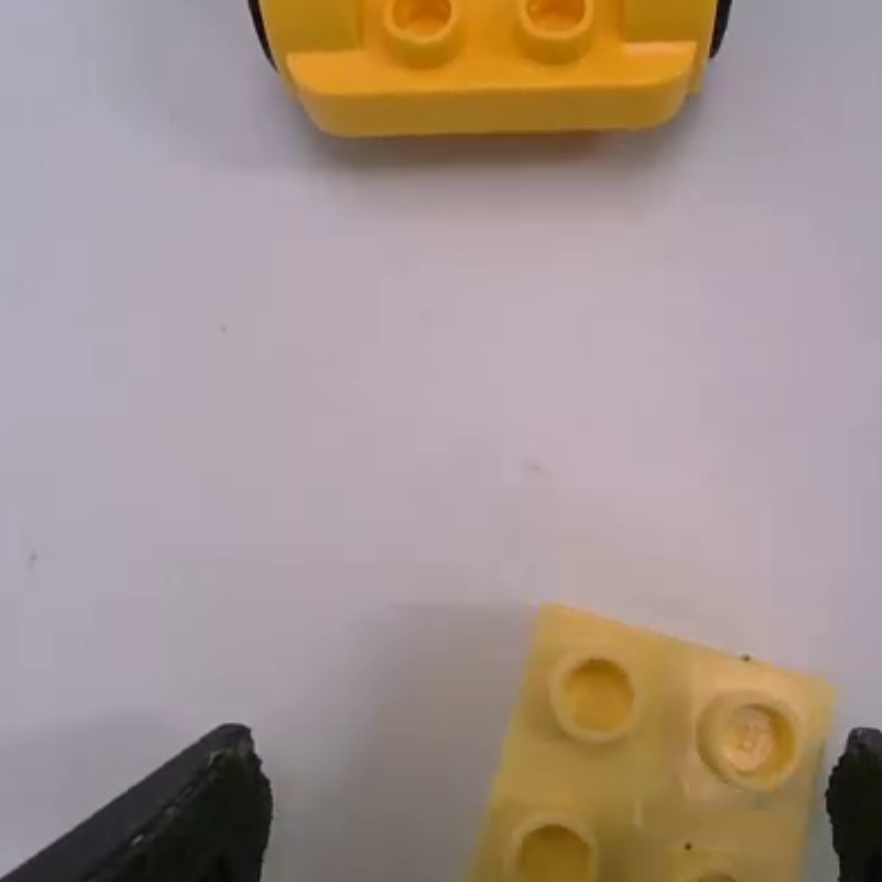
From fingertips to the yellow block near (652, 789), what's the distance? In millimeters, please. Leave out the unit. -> 13
